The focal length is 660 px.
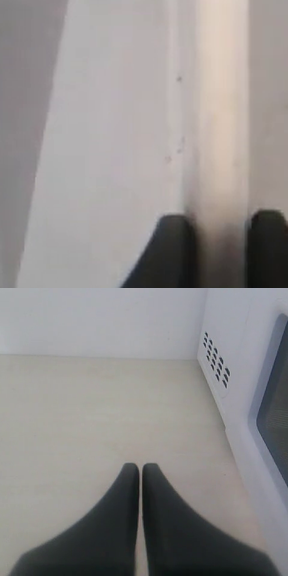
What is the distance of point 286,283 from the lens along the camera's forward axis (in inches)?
3.57

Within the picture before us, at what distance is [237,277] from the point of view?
108 millimetres

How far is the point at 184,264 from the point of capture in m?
0.102

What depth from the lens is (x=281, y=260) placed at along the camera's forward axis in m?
0.096
